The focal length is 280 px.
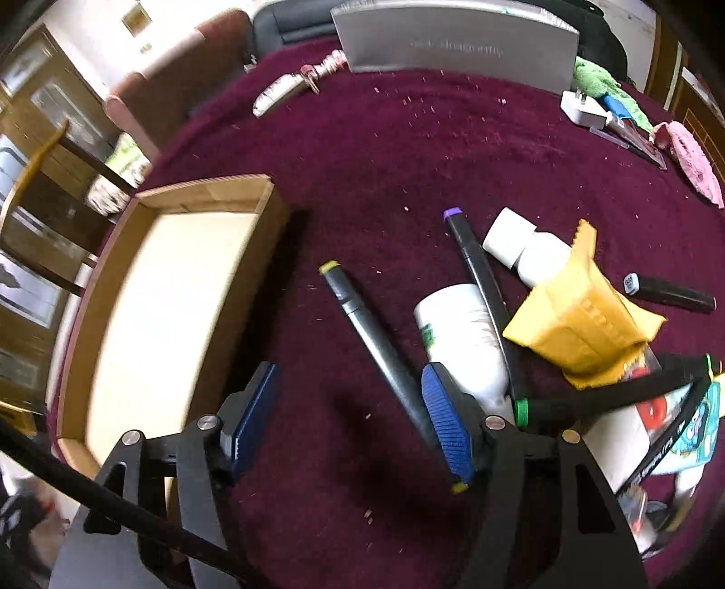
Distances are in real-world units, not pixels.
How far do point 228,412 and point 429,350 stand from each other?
3.55 inches

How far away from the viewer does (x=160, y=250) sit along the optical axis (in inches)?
8.95

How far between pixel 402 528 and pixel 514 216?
172mm

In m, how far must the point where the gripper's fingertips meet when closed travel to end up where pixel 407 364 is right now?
0.029

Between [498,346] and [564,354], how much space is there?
34 millimetres

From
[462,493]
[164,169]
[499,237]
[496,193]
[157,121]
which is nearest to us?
[462,493]

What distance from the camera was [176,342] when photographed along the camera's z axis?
0.182m

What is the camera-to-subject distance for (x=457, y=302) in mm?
123

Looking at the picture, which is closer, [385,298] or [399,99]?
[385,298]

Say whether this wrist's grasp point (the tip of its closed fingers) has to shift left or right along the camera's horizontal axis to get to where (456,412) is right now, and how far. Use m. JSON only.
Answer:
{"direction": "right", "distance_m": 0.033}

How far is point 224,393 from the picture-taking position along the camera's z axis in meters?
0.155

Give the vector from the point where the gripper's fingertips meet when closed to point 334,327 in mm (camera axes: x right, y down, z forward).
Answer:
(-9, -20, 25)

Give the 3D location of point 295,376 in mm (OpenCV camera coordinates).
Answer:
(-29, 44, 149)

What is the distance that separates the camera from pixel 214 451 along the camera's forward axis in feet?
0.208

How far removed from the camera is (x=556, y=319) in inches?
3.66

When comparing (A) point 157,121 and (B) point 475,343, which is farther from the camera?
(A) point 157,121

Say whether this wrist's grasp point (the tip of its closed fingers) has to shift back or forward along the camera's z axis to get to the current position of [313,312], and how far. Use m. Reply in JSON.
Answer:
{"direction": "forward", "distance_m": 0.032}

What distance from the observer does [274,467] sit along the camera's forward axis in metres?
0.132

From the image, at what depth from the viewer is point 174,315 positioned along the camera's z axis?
19.2cm

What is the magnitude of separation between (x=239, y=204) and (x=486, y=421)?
0.217 m

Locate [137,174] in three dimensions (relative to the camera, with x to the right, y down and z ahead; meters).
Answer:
(-1.233, -0.719, 1.164)

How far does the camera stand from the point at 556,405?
0.099 m

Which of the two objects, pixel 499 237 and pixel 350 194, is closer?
pixel 499 237

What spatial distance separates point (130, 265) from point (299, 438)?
25.9 centimetres

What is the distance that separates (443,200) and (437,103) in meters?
0.131

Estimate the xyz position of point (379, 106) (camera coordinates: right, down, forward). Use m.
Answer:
(0.031, -0.186, 0.225)

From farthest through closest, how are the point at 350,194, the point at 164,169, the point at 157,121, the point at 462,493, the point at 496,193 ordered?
the point at 157,121 → the point at 164,169 → the point at 350,194 → the point at 496,193 → the point at 462,493
